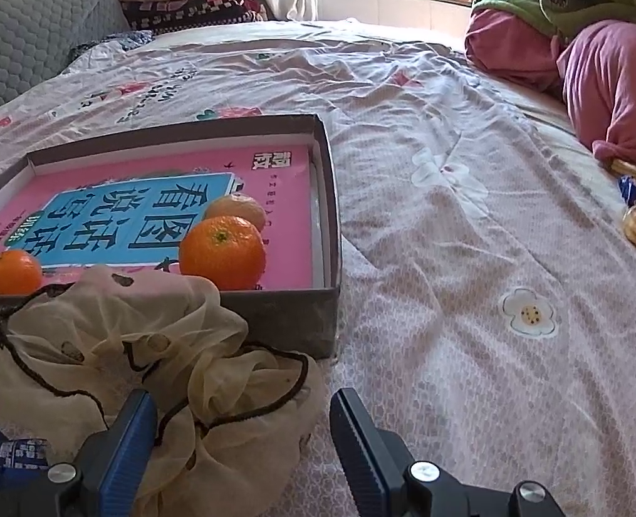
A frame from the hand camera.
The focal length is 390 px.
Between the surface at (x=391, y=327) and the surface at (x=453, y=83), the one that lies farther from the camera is the surface at (x=453, y=83).
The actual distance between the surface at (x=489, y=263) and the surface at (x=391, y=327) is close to 8.6 cm.
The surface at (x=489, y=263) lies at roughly 21.4 cm from the camera.
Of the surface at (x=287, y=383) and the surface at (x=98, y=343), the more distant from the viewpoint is the surface at (x=287, y=383).
